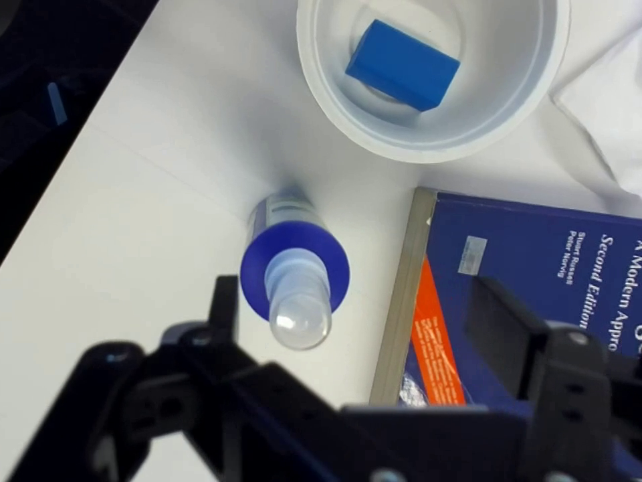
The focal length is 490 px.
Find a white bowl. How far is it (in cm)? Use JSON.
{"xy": [425, 150], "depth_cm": 30.1}
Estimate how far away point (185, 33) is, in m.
0.347
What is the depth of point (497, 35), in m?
0.328
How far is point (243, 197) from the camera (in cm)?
36.9
